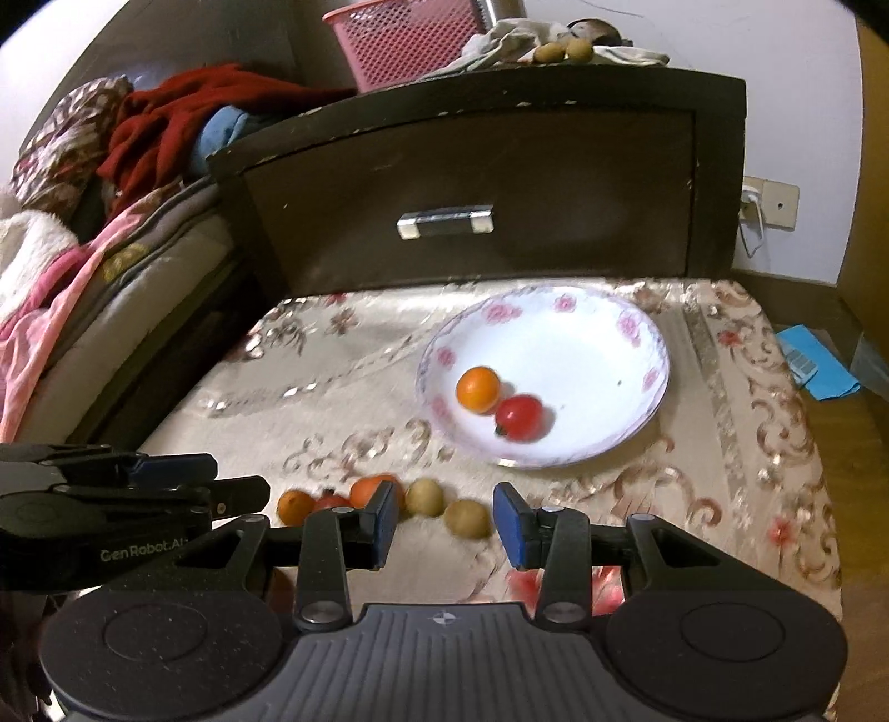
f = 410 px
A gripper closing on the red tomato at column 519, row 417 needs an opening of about 3.3 cm.
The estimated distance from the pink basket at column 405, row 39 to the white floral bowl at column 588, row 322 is 43.9 cm.
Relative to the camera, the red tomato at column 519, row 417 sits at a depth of 25.0 cm.
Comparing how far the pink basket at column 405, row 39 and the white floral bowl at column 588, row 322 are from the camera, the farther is the pink basket.
